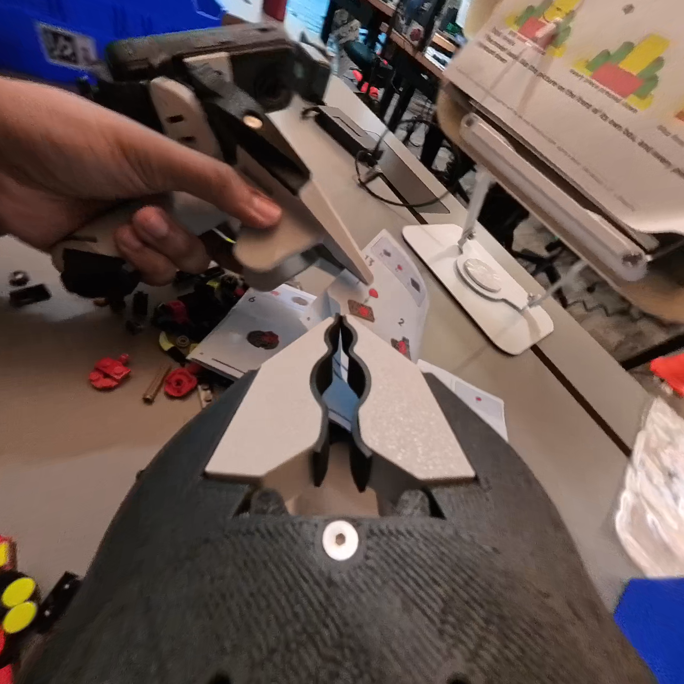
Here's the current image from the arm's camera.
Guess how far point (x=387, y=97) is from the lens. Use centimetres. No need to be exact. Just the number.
218

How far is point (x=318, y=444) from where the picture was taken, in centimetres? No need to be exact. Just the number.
7

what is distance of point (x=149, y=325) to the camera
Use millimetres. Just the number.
194

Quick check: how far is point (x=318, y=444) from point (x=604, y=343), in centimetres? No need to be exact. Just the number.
284

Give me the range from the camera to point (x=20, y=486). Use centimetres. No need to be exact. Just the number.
13

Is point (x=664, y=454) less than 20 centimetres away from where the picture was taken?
No.

